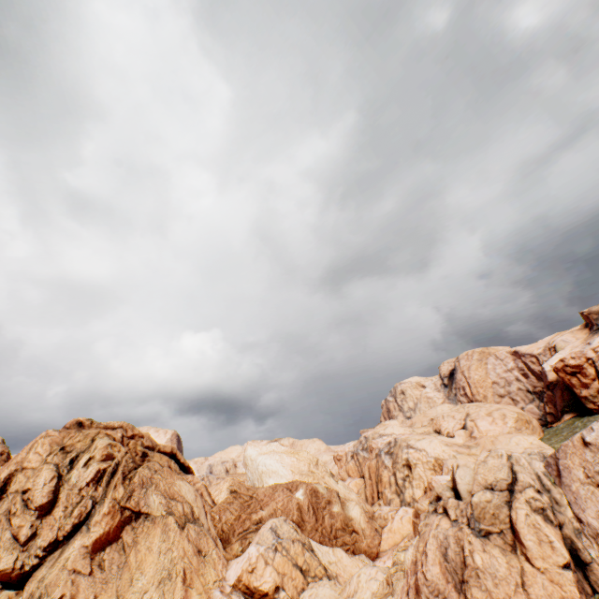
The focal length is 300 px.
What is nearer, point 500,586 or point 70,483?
point 500,586

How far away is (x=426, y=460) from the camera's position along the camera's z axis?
59.1 m

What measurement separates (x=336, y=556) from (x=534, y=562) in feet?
105

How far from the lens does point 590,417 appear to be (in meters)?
58.9

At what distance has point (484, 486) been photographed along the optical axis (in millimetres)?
19266

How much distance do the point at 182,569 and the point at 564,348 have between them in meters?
94.4

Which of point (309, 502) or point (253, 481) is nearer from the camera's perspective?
point (309, 502)

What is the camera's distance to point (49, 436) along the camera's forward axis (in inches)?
1355

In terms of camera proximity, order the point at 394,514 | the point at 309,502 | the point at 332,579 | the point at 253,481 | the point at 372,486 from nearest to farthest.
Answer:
the point at 332,579, the point at 309,502, the point at 394,514, the point at 253,481, the point at 372,486

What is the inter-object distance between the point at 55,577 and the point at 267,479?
32747 millimetres

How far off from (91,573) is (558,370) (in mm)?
86165

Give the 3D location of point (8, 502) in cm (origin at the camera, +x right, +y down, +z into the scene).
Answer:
(-2926, 2040, 3016)

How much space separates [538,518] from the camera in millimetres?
16219

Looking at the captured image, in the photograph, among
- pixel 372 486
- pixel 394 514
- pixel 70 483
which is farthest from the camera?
pixel 372 486

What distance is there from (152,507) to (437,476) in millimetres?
44000

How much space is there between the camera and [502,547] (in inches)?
694

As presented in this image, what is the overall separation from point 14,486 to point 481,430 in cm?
8136

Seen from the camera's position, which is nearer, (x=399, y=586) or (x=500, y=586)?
(x=500, y=586)

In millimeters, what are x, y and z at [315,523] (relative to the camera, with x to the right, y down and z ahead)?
(2237, 30616, 40906)

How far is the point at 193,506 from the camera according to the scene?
38.9 meters

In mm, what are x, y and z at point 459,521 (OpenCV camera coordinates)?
(10631, 14809, 19953)

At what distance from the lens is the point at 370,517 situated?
49.4 metres

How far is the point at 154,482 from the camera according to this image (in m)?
36.6
